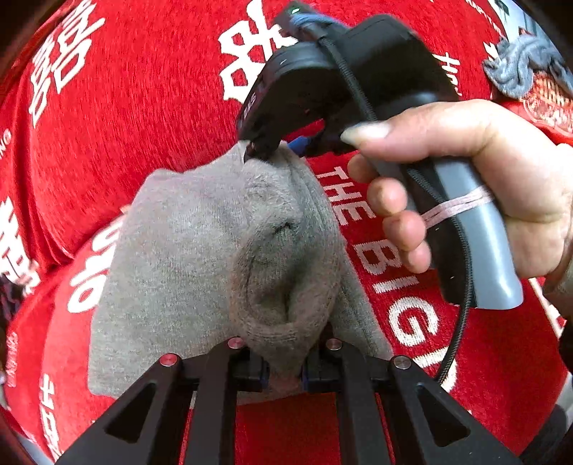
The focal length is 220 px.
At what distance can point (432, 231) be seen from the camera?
0.078 meters

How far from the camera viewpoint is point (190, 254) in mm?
148

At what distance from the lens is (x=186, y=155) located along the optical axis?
0.284 m

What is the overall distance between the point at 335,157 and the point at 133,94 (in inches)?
11.82

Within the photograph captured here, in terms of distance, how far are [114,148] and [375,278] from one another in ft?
1.209

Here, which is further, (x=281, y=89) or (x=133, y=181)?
(x=133, y=181)

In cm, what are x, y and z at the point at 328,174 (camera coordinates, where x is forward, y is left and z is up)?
(23.9, -4.5, 7.9)

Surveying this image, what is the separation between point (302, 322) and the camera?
0.078 meters

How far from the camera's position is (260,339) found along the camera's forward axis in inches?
2.88

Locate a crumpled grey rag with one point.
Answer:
(519, 64)

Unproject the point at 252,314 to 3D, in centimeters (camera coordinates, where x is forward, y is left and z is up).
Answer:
(7.9, 1.4, -2.6)

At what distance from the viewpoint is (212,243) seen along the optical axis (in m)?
0.155

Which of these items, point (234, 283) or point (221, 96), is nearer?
point (234, 283)

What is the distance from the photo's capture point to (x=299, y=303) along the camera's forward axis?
0.086 metres

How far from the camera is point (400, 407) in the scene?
48 millimetres

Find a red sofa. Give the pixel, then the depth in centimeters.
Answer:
(143, 107), 21.1 centimeters

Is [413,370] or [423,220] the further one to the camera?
[423,220]

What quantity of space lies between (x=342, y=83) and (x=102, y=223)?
45.6cm

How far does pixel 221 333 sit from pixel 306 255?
0.215 ft
